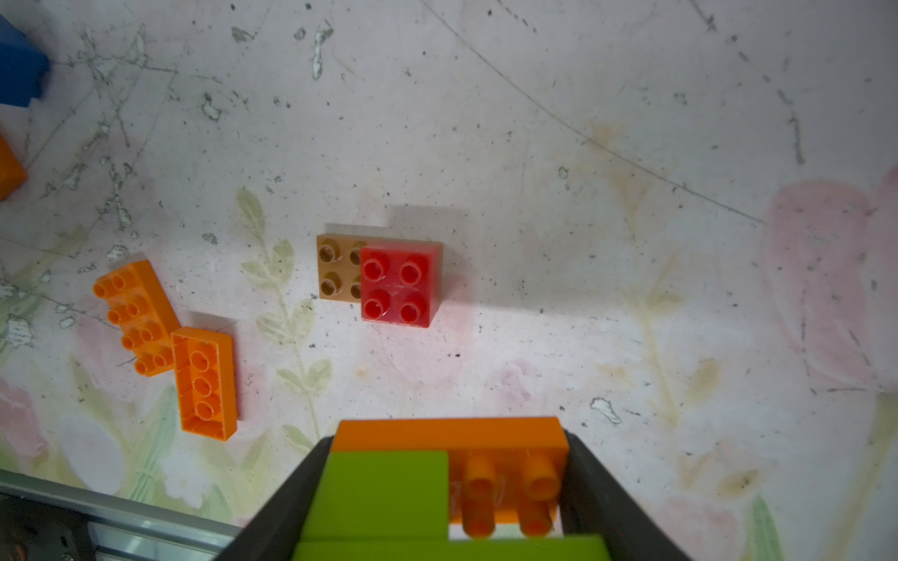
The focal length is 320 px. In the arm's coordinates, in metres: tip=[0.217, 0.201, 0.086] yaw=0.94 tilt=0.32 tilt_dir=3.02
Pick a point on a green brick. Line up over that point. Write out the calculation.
Green brick: pixel (381, 493)
Where the gripper would land: (446, 453)
Offset right in the image ~ -0.011 m
Offset up in the image ~ 0.007 m (measured in the arm's xy plane; from this camera angle, the point appears below the landing spot)
Image right, in the arm's axes = (cos(yaw), sin(yaw)) = (cos(0.94), sin(0.94)) = (0.590, 0.808)
Image up, in the arm's axes = (-sin(yaw), cos(yaw)) = (-0.808, 0.590)
Move = offset right * image right + offset up * image up = -0.011 * (0.590, 0.808) + 0.007 * (-0.808, 0.590) = (-0.012, -0.005) m
New position = tip + move = (0.217, 0.201) + (-0.012, -0.005) = (0.205, 0.196) m
Length of the move = sqrt((-0.012)**2 + (-0.005)**2) = 0.013 m
Lined up before moving (within 0.02 m)? 0.013 < 0.02, so yes
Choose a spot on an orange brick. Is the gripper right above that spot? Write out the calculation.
Orange brick: pixel (204, 349)
Where the gripper would land: (446, 453)
Offset right in the image ~ -0.155 m
Offset up in the image ~ -0.008 m (measured in the arm's xy plane; from this camera angle, the point appears above the landing spot)
Image right, in the arm's axes = (cos(yaw), sin(yaw)) = (cos(0.94), sin(0.94)) = (0.590, 0.808)
Image up, in the arm's axes = (-sin(yaw), cos(yaw)) = (-0.808, 0.590)
Move = offset right * image right + offset up * image up = -0.155 * (0.590, 0.808) + (-0.008) * (-0.808, 0.590) = (-0.085, -0.130) m
New position = tip + move = (0.217, 0.201) + (-0.085, -0.130) = (0.132, 0.071) m
Length of the move = sqrt((-0.085)**2 + (-0.130)**2) = 0.155 m
Lined up (within 0.02 m)? 0.155 >= 0.02, so no
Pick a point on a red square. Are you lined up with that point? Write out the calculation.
Red square: pixel (400, 265)
Where the gripper would land: (446, 453)
Offset right in the image ~ -0.027 m
Offset up in the image ~ 0.046 m
Image right, in the arm's axes = (cos(yaw), sin(yaw)) = (cos(0.94), sin(0.94)) = (0.590, 0.808)
Image up, in the arm's axes = (-sin(yaw), cos(yaw)) = (-0.808, 0.590)
Move = offset right * image right + offset up * image up = -0.027 * (0.590, 0.808) + 0.046 * (-0.808, 0.590) = (-0.053, 0.005) m
New position = tip + move = (0.217, 0.201) + (-0.053, 0.005) = (0.164, 0.206) m
Length of the move = sqrt((-0.053)**2 + 0.005**2) = 0.053 m
Lined up (within 0.02 m)? 0.053 >= 0.02, so no
